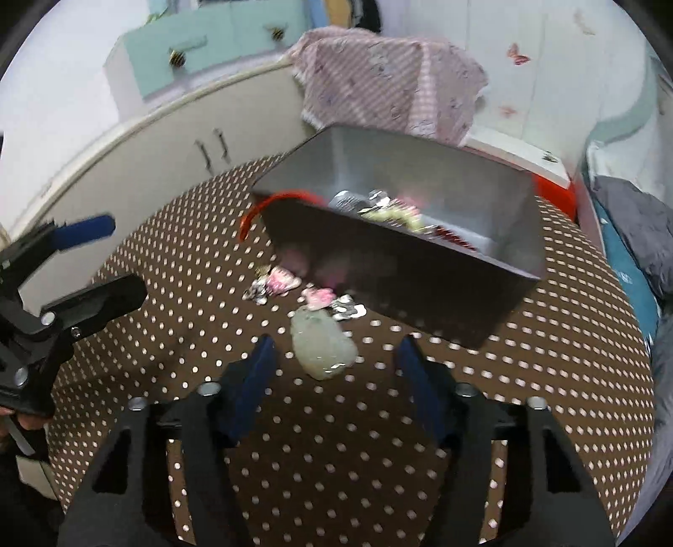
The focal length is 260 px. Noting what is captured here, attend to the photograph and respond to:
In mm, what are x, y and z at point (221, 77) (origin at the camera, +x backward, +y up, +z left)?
(-602, 635, 368)

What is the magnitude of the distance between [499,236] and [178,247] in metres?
0.26

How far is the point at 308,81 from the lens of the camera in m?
0.75

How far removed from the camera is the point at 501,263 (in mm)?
80

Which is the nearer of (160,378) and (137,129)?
(160,378)

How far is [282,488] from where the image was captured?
0.297 ft

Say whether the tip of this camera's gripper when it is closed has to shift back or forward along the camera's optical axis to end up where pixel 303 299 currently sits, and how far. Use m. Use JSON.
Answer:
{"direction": "forward", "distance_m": 0.028}

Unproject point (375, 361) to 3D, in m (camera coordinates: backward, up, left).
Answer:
(-0.130, -0.046, -0.021)

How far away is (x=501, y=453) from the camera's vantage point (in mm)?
88

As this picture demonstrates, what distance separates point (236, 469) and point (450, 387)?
10.9 centimetres

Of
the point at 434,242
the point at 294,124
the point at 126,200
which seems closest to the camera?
the point at 434,242

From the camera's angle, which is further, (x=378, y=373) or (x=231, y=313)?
(x=231, y=313)

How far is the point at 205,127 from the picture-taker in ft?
1.92

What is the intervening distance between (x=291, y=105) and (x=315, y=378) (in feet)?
3.14

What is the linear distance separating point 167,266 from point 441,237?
0.21m

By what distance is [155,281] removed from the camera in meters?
0.18

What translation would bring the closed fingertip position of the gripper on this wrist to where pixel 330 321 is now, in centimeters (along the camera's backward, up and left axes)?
(-0.7, 1.1, 0.3)

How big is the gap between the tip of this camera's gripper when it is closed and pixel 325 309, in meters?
0.02

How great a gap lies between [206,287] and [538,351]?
224mm

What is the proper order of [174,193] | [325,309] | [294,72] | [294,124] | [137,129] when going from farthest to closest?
[294,124] → [294,72] → [174,193] → [137,129] → [325,309]

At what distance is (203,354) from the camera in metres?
0.14

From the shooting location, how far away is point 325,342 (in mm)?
129

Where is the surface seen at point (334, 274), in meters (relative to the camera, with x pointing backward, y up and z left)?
(-0.139, 0.000, 0.001)

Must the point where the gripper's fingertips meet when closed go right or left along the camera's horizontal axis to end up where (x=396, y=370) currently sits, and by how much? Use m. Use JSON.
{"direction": "right", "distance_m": 0.030}

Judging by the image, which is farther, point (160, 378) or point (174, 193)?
point (174, 193)

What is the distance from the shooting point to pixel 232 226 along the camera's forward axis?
20.5 cm

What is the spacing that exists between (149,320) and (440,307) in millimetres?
189
